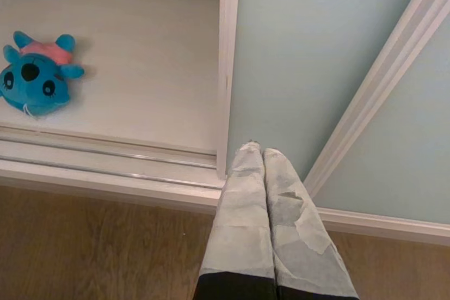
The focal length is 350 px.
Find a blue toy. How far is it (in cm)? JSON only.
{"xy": [31, 86], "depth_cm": 62.8}
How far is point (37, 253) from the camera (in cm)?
65.8
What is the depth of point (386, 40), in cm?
32.7
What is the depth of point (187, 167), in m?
0.669
